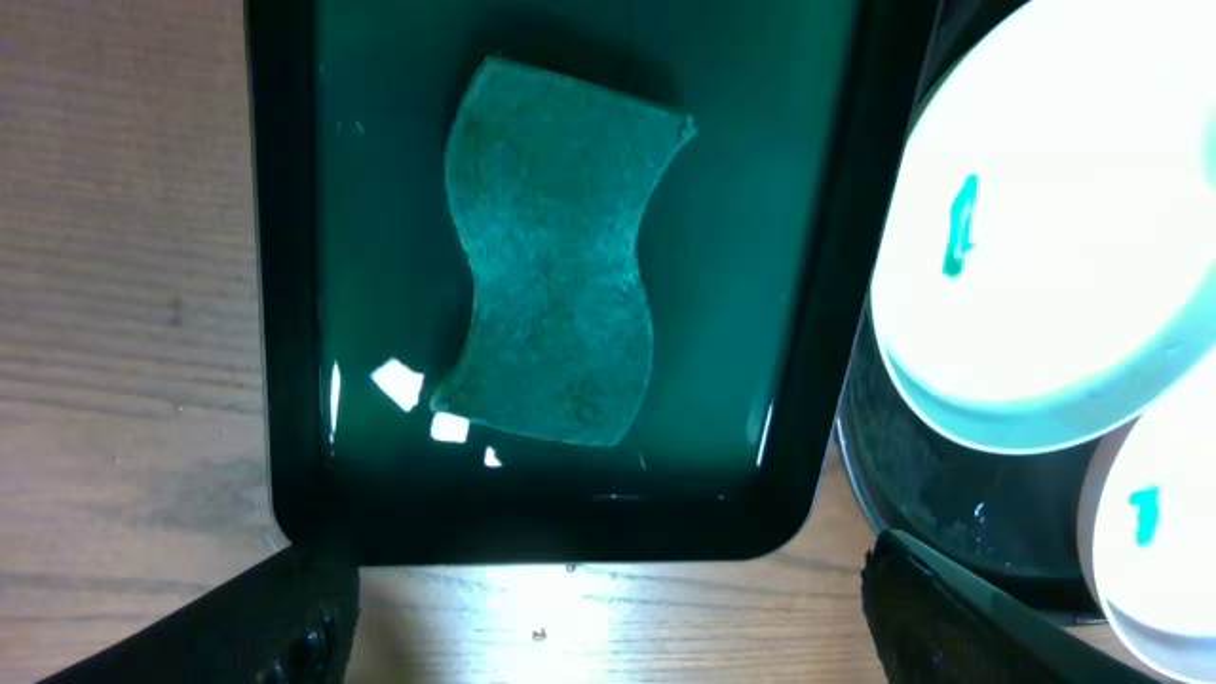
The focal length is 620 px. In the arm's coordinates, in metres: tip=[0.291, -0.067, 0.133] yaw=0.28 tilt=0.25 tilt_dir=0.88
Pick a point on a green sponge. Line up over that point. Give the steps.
Green sponge: pixel (553, 276)
Going straight down, the gripper lands at: (538, 341)
Error right in the picture: about 0.005 m
Error up in the picture: about 0.021 m
Picture right, in the arm's axes = (cos(yaw), sin(yaw)) = (cos(0.28), sin(0.28)) = (0.961, 0.276)
Picture up, in the arm's axes = (-sin(yaw), cos(yaw)) = (-0.276, 0.961)
Move = error right * picture right + error up * picture up = 0.005 * (0.961, 0.276) + 0.021 * (-0.276, 0.961) = (-0.001, 0.022) m
New position = tip + move = (0.291, -0.067) + (-0.001, 0.022) = (0.290, -0.045) m
Distance to move = sqrt((-0.001)^2 + 0.022^2) = 0.022 m
Lined up before the move (within 0.02 m)? 0.022 >= 0.02, so no
